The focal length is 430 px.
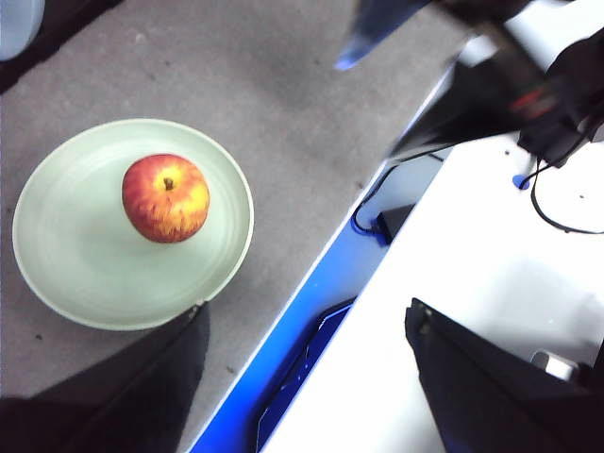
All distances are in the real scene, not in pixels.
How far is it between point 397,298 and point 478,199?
142 millimetres

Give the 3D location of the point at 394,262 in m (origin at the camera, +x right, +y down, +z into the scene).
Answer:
(0.083, 0.035, 0.417)

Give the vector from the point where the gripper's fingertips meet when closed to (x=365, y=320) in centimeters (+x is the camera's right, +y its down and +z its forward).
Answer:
(5.2, 5.9, 26.2)

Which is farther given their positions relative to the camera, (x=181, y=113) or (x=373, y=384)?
(x=181, y=113)

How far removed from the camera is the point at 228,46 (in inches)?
19.16

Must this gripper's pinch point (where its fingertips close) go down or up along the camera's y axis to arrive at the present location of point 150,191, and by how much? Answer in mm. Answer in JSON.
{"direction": "up", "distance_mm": 55}

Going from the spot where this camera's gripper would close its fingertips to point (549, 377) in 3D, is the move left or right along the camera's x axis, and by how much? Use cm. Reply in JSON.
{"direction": "right", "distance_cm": 4.8}

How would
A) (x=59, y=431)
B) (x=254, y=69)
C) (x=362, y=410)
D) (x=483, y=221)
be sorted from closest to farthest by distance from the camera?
(x=59, y=431) → (x=362, y=410) → (x=483, y=221) → (x=254, y=69)

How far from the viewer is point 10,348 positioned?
349mm

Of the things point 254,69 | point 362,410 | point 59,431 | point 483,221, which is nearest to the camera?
point 59,431

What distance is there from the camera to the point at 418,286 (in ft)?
1.352

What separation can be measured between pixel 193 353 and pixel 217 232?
0.295m

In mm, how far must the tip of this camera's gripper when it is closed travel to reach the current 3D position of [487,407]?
59

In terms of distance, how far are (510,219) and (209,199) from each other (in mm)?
306

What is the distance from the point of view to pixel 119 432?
0.263 ft

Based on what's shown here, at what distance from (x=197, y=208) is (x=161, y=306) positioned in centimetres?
9.1

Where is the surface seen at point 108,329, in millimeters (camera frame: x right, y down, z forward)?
(-169, 87, 363)

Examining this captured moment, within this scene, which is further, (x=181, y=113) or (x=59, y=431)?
(x=181, y=113)

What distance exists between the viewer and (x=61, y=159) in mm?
390

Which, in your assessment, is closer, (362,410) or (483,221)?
(362,410)

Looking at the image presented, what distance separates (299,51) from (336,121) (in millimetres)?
101

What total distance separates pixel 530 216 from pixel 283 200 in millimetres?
260

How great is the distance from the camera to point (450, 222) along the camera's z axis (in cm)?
43.9

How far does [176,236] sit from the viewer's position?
1.186ft

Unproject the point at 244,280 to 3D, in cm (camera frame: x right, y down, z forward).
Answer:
(-5.9, 4.9, 39.4)

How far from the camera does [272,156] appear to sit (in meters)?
0.445

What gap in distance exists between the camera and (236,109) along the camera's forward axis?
1.506ft
